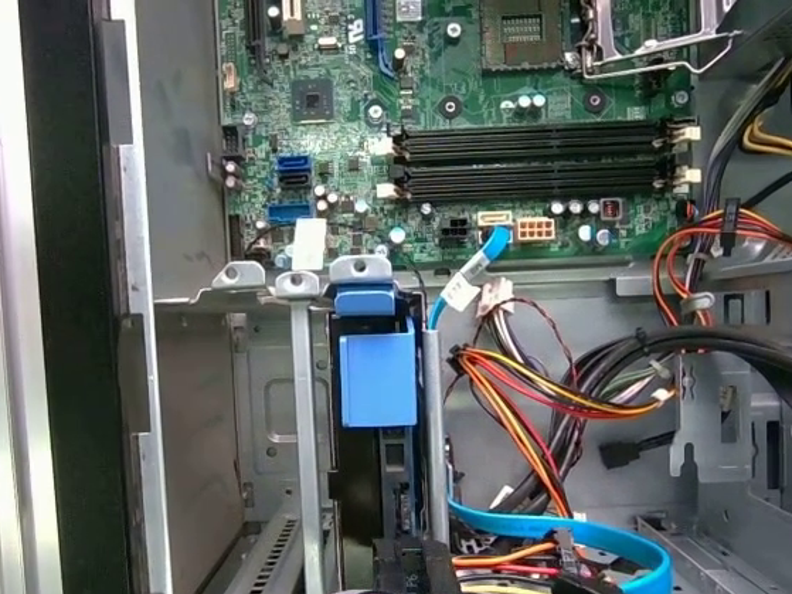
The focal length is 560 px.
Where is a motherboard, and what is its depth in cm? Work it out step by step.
Location: (417, 124)
Opposite edges: (224, 133), (690, 133)
Apparent size = 690 − 224 = 466 px
Actual size ≈ 23.2 cm
Distance = focal length × actual size ÷ apparent size = 560 × 23.2 ÷ 466 = 27.9 cm
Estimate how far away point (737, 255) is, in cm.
25.7
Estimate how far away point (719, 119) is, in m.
0.296
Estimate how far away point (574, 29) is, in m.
0.286
